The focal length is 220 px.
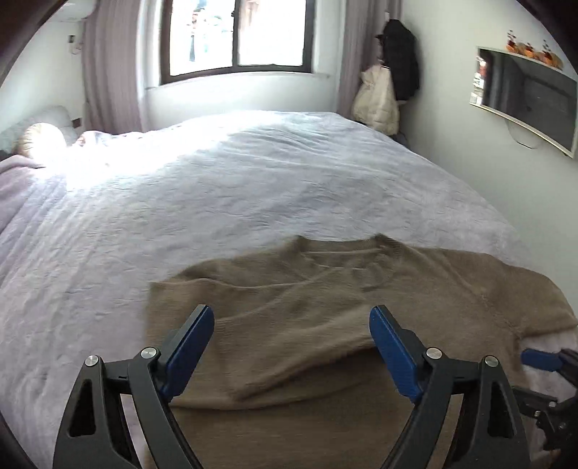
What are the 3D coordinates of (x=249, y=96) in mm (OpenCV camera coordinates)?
(-347, -1275, 1568)

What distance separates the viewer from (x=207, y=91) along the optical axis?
145.6cm

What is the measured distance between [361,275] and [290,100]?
6.276 feet

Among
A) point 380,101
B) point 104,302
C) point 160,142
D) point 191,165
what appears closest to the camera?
point 104,302

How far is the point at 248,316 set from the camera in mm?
213

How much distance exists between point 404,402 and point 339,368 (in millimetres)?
67

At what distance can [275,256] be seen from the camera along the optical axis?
28.9 centimetres

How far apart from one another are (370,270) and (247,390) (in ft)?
0.667

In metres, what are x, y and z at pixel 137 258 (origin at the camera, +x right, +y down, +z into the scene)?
(-0.232, 0.017, 0.283)

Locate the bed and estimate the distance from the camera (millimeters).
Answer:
(253, 180), 458 millimeters

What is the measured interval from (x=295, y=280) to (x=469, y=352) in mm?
222

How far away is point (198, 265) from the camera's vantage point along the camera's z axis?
27.2 cm

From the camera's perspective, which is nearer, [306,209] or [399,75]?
[306,209]

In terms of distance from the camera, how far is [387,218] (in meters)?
0.358

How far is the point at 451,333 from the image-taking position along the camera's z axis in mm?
188

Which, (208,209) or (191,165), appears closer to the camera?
(208,209)

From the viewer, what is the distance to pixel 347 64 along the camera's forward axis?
142.1cm

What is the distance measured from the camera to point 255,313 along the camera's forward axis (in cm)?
21.6
